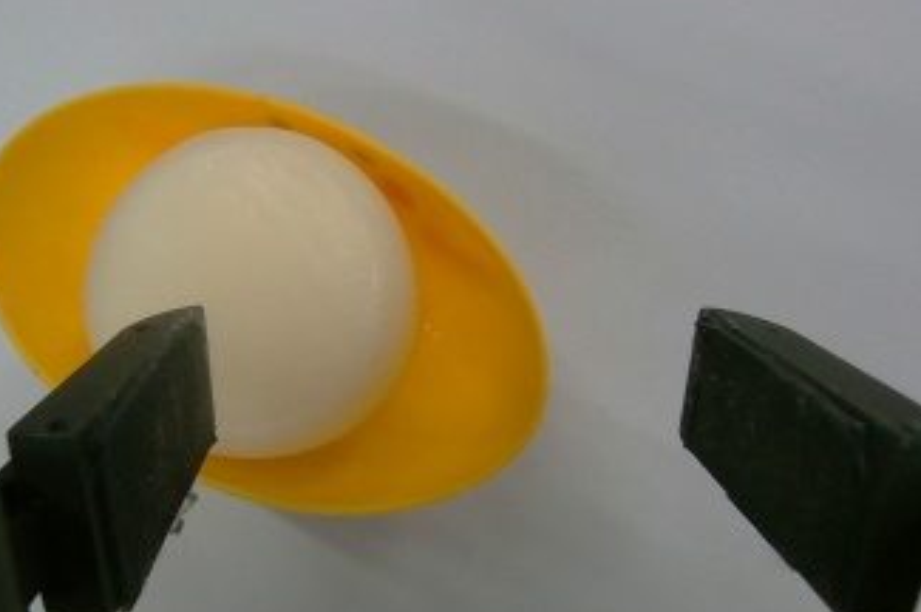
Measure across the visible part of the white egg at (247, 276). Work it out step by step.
Actual span: about 6.3 cm
Edges: (136, 179), (381, 394)
Span in pixels = sqrt((381 - 136)^2 + (394 - 179)^2) = 326 px
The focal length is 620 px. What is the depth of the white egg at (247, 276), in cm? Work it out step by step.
Distance from the camera = focal length * actual span / span in pixels = 620 * 6.3 / 326 = 12.0 cm
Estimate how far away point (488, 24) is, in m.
0.18
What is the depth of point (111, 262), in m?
0.12
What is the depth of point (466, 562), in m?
0.16
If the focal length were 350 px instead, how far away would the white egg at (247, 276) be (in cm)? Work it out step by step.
Distance from the camera = focal length * actual span / span in pixels = 350 * 6.3 / 326 = 6.8 cm
